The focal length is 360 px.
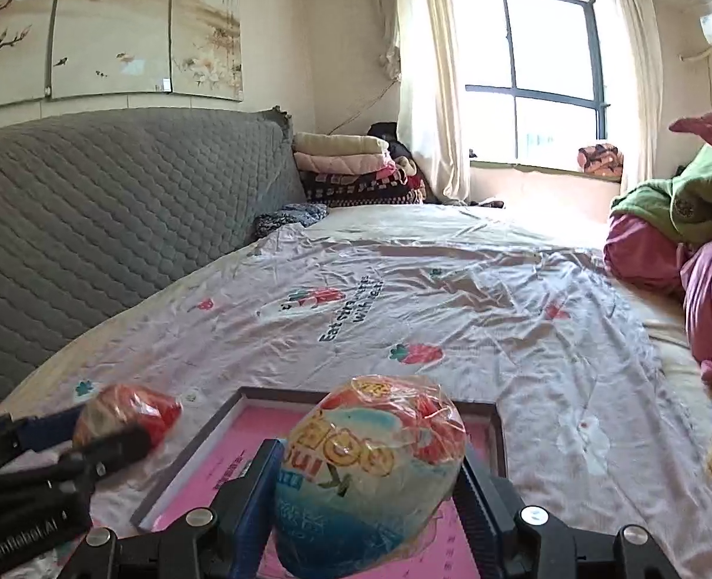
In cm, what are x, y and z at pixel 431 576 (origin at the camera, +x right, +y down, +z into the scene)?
(5.2, 19.7, 18.9)

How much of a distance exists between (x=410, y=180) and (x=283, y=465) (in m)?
2.155

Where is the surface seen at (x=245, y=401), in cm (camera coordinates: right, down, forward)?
(-13.7, 13.4, 41.4)

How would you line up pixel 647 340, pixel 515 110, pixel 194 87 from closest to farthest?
pixel 647 340, pixel 194 87, pixel 515 110

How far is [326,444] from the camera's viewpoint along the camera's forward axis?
0.083m

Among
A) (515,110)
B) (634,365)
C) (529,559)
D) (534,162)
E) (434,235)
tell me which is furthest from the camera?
(515,110)

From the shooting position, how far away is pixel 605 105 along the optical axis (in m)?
2.493

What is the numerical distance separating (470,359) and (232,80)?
6.118 feet

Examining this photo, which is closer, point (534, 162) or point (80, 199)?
point (80, 199)

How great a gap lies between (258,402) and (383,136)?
7.970 feet

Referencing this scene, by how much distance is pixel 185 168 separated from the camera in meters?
1.076

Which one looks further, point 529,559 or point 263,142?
point 263,142

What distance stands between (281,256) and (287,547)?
0.927m

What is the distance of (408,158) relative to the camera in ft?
7.611

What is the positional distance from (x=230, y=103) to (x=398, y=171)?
0.974m

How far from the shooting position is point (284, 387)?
459mm

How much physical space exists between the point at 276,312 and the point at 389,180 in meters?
1.438

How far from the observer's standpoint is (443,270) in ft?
2.496

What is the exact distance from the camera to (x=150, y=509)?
241 millimetres

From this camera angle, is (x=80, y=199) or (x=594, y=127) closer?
(x=80, y=199)

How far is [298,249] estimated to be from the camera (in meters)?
1.032

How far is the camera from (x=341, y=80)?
2.524 meters

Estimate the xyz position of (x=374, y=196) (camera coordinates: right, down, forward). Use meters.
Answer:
(0.096, -0.513, 1.934)
